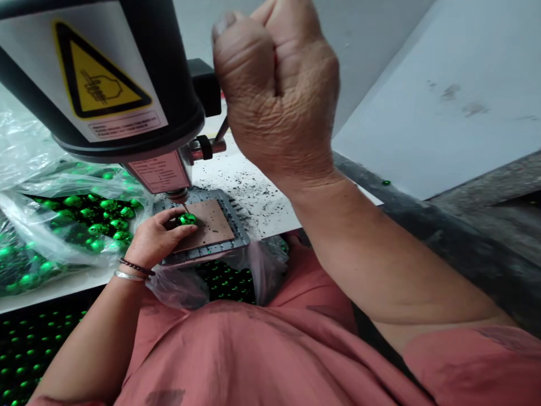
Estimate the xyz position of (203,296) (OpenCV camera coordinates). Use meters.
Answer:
(-0.147, 0.284, 0.374)

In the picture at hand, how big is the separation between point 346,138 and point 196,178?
54.57 inches

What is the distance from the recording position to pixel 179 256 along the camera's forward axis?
0.27 meters

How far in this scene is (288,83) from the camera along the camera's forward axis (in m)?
0.09

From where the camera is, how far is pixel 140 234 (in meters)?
0.20

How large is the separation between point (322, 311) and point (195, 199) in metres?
0.38

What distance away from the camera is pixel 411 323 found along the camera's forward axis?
17.8 cm

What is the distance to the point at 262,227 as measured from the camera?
0.36 metres

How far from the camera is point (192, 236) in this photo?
28.2 cm

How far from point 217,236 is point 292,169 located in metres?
0.23

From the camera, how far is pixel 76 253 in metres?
0.18

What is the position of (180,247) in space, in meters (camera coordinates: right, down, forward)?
(-0.148, 0.101, 0.269)

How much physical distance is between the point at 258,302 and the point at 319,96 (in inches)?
18.68

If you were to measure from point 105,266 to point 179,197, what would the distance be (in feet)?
0.65

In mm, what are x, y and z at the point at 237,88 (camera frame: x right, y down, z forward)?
(-15, -69, 80)

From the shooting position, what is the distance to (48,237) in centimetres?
16.1

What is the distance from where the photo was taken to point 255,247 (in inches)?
13.34
